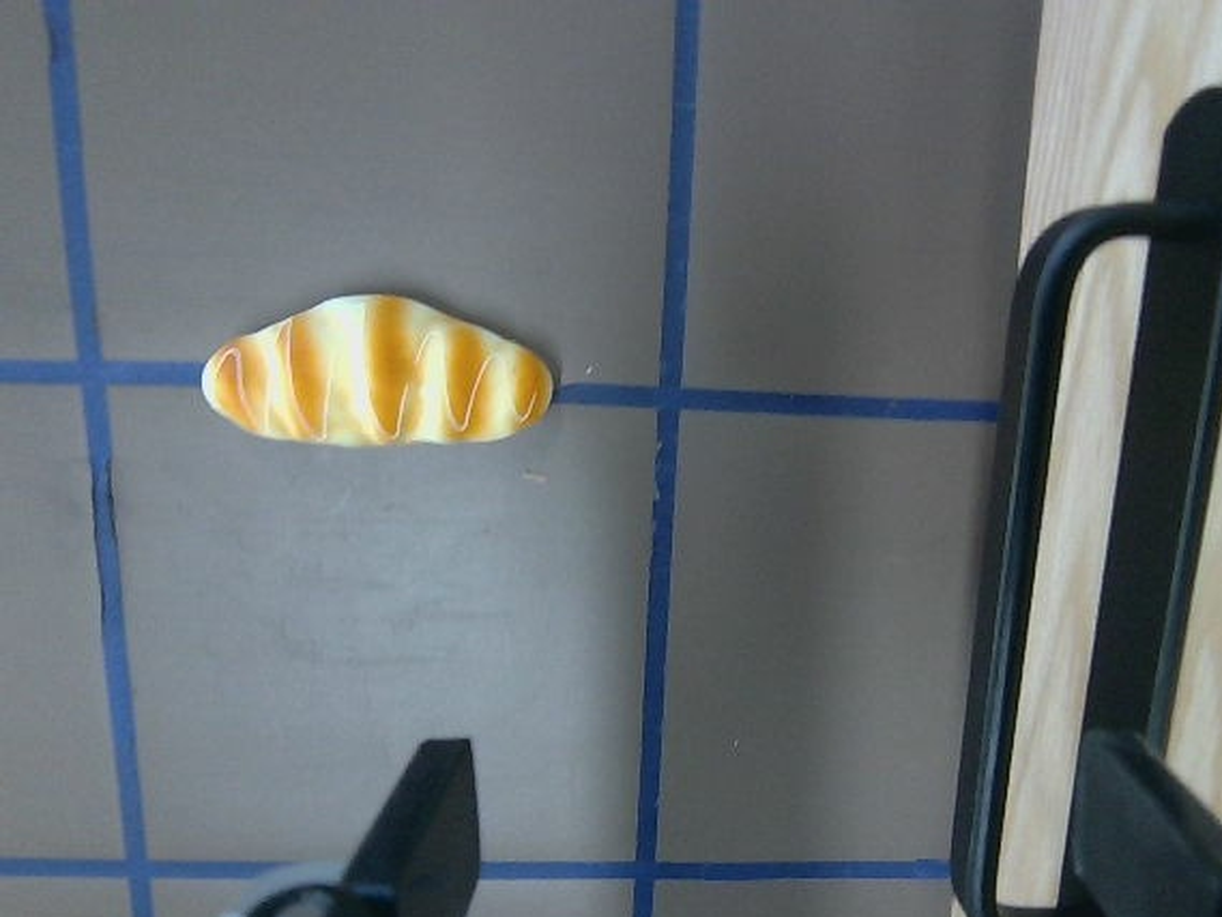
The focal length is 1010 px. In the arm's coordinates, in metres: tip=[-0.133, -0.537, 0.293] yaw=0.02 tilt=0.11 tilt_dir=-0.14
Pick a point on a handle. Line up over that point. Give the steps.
Handle: pixel (1117, 537)
Where the gripper would land: (673, 452)
Error right in the image: about 0.093 m
Error up in the image: about 0.013 m, after correcting for the viewing angle (in raw pixels, the point is below the landing spot)
Image right, in the arm's axes = (cos(yaw), sin(yaw)) = (cos(0.02), sin(0.02)) = (1.000, 0.020)
Image up, in the arm's axes = (-sin(yaw), cos(yaw)) = (-0.020, 1.000)
Move = error right * image right + error up * image up = 0.093 * (1.000, 0.020) + 0.013 * (-0.020, 1.000) = (0.093, 0.015) m
Target = tip + move = (-0.133, -0.537) + (0.093, 0.015) = (-0.040, -0.522) m
Length of the move = sqrt(0.093^2 + 0.015^2) = 0.094 m
Lined up before moving (within 0.02 m)? 0.094 >= 0.02, so no
